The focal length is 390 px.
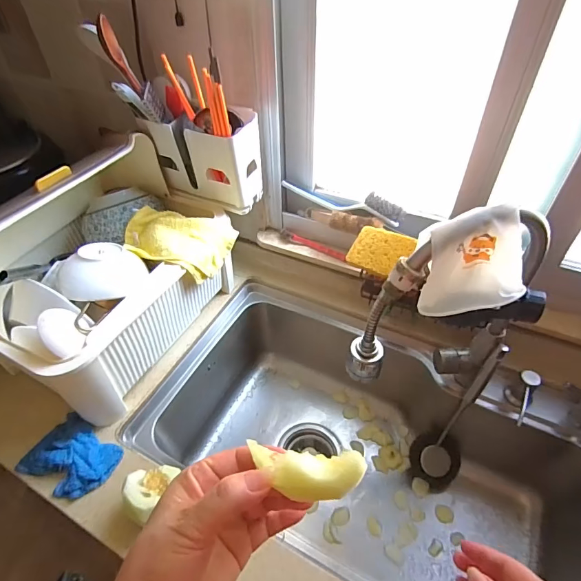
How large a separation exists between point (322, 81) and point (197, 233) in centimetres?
33.4

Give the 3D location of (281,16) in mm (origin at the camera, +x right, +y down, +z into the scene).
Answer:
(-16, -448, 625)

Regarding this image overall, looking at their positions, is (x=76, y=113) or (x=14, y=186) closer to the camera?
(x=14, y=186)

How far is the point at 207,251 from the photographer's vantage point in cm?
68.8

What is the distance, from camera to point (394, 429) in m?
0.874

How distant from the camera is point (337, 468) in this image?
0.689ft

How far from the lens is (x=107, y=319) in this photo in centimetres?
55.5

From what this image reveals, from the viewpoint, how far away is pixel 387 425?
0.884 metres

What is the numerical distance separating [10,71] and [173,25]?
1.714ft

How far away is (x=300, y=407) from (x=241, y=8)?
78.4 centimetres

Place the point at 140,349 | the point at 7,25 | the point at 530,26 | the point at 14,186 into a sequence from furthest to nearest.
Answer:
the point at 7,25
the point at 14,186
the point at 140,349
the point at 530,26

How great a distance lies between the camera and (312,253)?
2.650 feet

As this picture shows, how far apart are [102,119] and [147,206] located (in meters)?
0.334

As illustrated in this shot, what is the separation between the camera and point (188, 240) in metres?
0.661

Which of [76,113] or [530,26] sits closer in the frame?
[530,26]

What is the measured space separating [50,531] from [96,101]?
150.4 centimetres

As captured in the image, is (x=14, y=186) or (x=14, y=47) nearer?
(x=14, y=186)

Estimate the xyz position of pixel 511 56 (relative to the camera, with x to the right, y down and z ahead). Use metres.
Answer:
(0.276, -0.294, 0.491)

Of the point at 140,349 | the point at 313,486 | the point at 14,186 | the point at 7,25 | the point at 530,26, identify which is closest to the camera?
the point at 313,486

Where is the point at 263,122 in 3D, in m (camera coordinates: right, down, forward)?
(-0.050, -0.305, 0.694)

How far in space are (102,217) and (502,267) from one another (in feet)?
2.105

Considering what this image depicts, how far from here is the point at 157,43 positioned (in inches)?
26.53

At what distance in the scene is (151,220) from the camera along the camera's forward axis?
694mm
